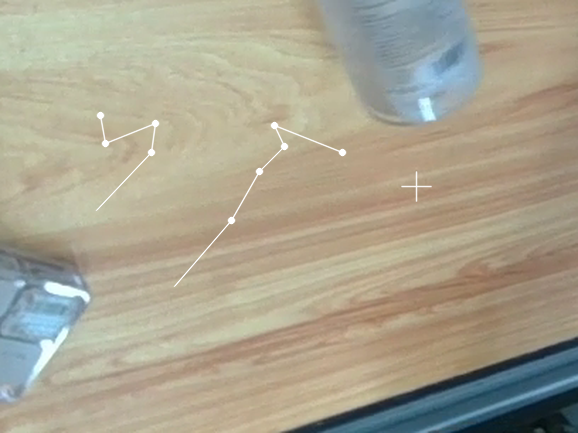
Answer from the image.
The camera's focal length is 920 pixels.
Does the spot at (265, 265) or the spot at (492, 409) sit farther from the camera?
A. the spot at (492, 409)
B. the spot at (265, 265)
A
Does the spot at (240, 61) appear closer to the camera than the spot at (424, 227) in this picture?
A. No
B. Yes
B
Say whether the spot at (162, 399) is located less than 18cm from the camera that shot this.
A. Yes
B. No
B
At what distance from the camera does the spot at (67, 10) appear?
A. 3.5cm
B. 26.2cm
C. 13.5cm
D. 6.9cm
B
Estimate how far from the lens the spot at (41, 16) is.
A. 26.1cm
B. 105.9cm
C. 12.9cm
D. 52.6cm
A
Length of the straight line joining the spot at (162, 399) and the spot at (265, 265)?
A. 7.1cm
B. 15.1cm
A
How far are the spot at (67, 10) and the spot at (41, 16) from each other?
0.6cm
